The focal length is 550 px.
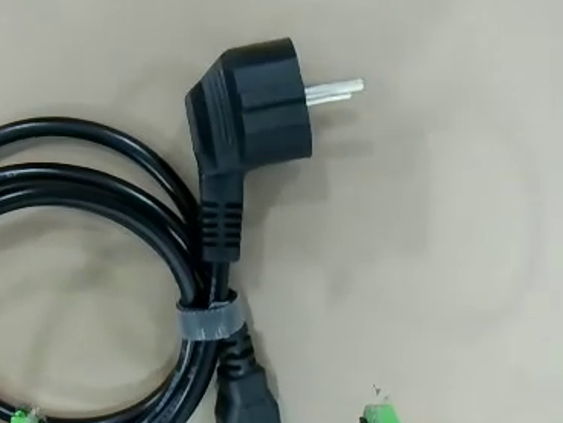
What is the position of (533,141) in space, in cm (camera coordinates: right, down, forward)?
(10.2, -3.0, 20.8)

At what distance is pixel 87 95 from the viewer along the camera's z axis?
17.7 cm

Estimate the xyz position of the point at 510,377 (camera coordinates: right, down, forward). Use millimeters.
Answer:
(103, 70, 224)

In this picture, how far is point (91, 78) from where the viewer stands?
176 millimetres

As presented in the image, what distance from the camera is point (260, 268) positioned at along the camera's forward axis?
19.7 centimetres

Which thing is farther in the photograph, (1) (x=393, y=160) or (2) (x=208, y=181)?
(1) (x=393, y=160)

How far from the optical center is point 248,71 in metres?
0.15

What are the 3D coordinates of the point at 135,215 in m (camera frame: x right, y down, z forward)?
(-0.046, 0.001, 0.171)

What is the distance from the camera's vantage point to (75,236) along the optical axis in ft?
0.60

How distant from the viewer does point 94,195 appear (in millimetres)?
168

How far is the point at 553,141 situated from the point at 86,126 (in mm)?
179

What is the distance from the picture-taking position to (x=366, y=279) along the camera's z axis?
0.671 feet

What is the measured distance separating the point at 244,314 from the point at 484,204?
102 millimetres

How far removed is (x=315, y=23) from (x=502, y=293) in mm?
128

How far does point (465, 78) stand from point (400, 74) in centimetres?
2.7

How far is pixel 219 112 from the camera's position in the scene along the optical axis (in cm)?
15.8

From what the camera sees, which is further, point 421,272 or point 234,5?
point 421,272

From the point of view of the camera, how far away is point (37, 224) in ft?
0.59

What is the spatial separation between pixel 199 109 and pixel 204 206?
29 mm

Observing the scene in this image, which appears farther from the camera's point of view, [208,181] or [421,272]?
[421,272]

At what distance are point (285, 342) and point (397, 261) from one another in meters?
0.05
